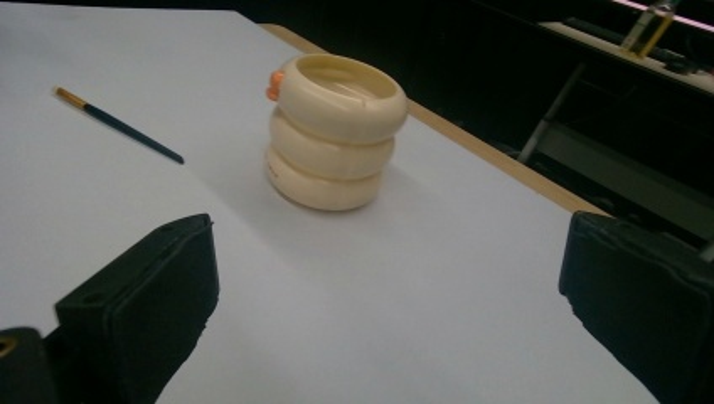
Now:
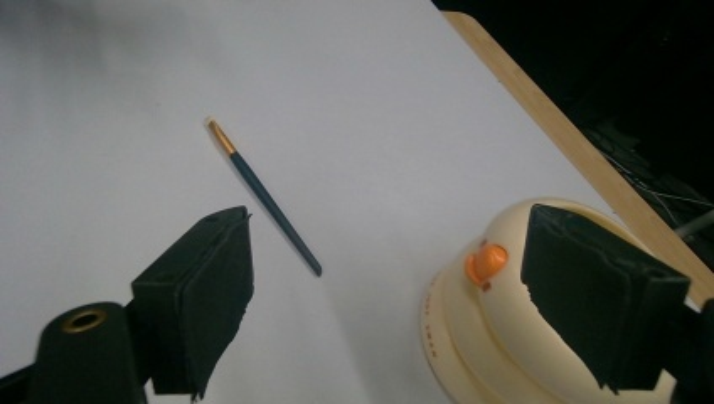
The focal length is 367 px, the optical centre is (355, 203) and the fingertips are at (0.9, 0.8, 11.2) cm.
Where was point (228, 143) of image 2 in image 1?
[78, 100]
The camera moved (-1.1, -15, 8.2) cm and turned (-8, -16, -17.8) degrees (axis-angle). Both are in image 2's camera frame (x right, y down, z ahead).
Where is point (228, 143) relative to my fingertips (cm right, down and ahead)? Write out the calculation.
Match in image 1: (78, 100)
Lens distortion: small
With the camera's turn undone = (78, 100) rotated by (8, 16, 17.8) degrees = (247, 1)
Shift in y = 1 - 143 = -142 px
Pixels from centre = 1 - 203 = -202 px
Depth = (focal length * move down - pixels from centre * move ahead) / shift = (367 * (-15) - (-202) * 8.2) / (-142) = (-5505 - (-1656.4)) / (-142) = -3848.6 / (-142) = 27.1 cm
Right of the camera = (x - centre x) * depth / focal length = (228 - 355) * 27.1 / 367 = -9.4 cm
Down from the camera = (y - centre y) * depth / focal length = (143 - 203) * 27.1 / 367 = -4.4 cm
Offset = (right, down, depth) - fingertips = (-9.4, -4.4, 27.1) - (0.9, 0.8, 11.2) = (-10.3, -5.2, 15.9) cm
Would closing now pinch that exact spot? no
